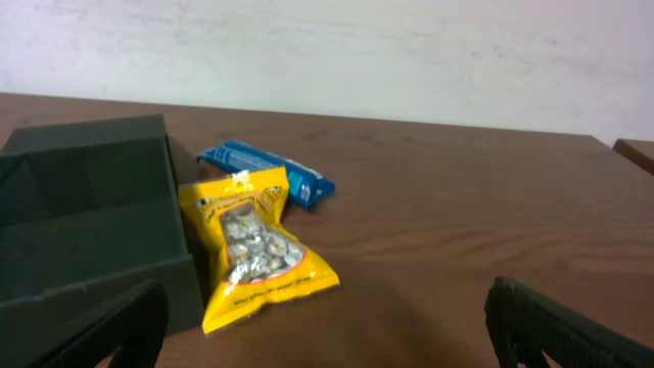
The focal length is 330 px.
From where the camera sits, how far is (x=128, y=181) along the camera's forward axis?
13.82 inches

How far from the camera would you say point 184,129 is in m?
0.52

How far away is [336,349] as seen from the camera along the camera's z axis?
0.824 feet

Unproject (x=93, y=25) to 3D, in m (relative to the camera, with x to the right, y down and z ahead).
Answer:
(-0.377, -0.258, 0.537)

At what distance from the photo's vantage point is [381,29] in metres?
0.53

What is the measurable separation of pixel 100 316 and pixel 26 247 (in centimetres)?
33.0

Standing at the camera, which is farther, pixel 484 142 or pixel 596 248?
pixel 484 142

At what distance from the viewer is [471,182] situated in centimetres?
46.3

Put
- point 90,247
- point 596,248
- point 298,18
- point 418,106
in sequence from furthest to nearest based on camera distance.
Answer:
point 418,106 → point 298,18 → point 596,248 → point 90,247

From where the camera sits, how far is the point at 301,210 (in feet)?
1.26

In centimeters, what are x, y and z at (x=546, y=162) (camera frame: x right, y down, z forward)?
(35.9, -3.3, 53.1)

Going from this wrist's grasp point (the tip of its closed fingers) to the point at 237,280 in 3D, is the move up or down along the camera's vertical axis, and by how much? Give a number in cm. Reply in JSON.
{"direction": "down", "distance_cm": 4.2}

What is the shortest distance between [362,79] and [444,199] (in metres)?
0.27

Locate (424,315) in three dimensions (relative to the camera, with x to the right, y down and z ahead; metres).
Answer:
(0.086, 0.113, 0.281)

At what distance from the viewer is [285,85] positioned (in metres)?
0.59

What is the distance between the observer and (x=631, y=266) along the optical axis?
349 millimetres

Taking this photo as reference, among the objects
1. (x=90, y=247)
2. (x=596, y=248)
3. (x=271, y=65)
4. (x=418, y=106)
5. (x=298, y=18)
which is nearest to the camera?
(x=90, y=247)

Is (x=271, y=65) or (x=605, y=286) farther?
(x=271, y=65)

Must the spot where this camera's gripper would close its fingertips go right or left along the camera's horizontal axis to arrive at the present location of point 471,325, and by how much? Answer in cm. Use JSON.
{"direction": "right", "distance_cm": 12.4}

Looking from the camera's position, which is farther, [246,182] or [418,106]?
[418,106]

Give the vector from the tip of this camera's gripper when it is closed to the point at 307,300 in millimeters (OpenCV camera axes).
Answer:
(-14, 66, 189)

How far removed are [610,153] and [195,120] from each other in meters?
0.72

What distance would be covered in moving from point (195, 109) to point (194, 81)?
1.97 inches

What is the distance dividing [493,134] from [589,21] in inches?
8.55

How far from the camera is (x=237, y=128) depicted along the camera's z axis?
1.778ft

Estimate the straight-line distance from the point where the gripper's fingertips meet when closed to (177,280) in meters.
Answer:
0.16

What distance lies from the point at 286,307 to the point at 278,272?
3.2cm
